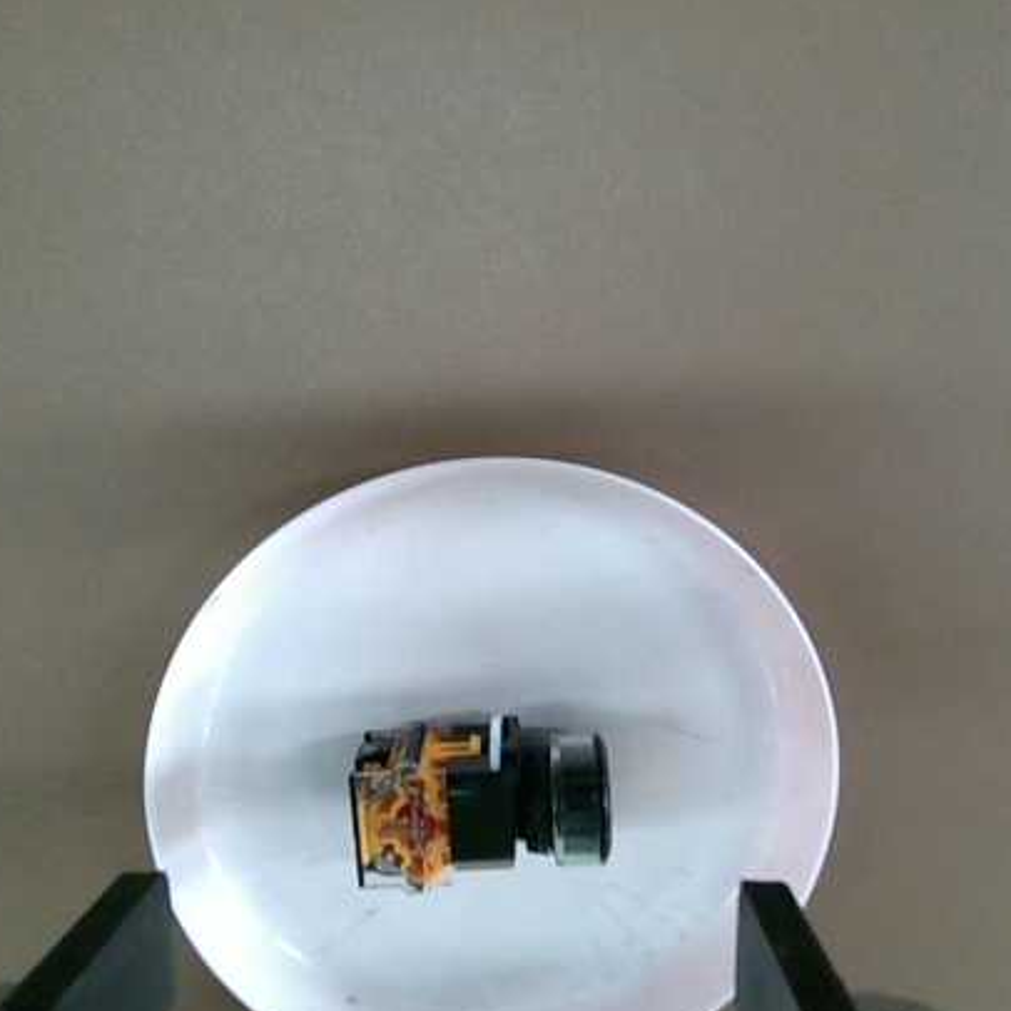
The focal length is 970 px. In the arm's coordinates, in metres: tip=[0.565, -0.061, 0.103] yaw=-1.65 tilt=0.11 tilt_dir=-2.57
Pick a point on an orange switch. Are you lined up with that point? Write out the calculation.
Orange switch: pixel (471, 800)
Going straight down, the gripper lands at: (458, 692)
Gap right in the image ≈ 0.003 m
Gap up in the image ≈ -0.019 m
Image right, in the arm's axes = (cos(yaw), sin(yaw)) = (cos(-1.65), sin(-1.65)) = (-0.079, -0.997)
Image up, in the arm's axes = (-sin(yaw), cos(yaw)) = (0.997, -0.079)
Move = gap right × image right + gap up × image up = 0.003 × (-0.079, -0.997) + (-0.019) × (0.997, -0.079) = (-0.019, -0.001) m
Goal = tip + move = (0.565, -0.061) + (-0.019, -0.001) = (0.546, -0.062) m
Length of the move = √((-0.019)² + (-0.001)²) = 0.019 m
Lined up (within 0.02 m)? 0.019 < 0.02, so yes
